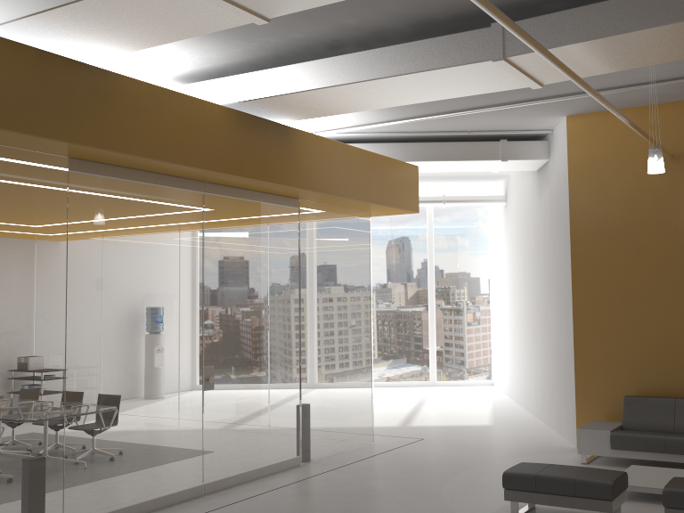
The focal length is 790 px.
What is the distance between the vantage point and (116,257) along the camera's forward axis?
748cm

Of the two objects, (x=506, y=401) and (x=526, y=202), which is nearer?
(x=526, y=202)

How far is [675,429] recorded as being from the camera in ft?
30.5

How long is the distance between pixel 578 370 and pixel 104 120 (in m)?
6.90

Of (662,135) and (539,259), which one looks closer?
(662,135)

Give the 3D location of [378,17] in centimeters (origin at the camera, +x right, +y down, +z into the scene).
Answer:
(33, -213, 700)

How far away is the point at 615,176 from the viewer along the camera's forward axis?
10310 millimetres

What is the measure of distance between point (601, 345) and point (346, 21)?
5718mm

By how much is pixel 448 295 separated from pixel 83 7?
45.7 ft

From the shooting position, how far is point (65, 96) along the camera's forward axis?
6465 millimetres

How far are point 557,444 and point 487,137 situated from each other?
4.68 meters

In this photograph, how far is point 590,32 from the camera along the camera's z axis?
619 cm

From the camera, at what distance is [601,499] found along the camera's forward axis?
6685 mm

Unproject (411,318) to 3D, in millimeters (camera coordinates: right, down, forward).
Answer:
(1640, 1466, 18683)

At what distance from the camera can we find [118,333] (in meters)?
7.46

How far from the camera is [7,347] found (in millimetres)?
6508

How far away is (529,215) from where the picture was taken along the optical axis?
13.6 meters

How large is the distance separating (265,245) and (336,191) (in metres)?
1.13

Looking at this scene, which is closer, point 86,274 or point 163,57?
point 86,274

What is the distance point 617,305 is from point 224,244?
5.18 m

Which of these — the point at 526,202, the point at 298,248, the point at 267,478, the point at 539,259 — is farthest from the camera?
the point at 526,202

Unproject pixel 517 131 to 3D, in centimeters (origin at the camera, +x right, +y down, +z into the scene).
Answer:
(260, -186, 1160)

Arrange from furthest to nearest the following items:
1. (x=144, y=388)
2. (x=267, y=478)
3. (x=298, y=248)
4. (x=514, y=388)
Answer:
(x=514, y=388) → (x=298, y=248) → (x=267, y=478) → (x=144, y=388)
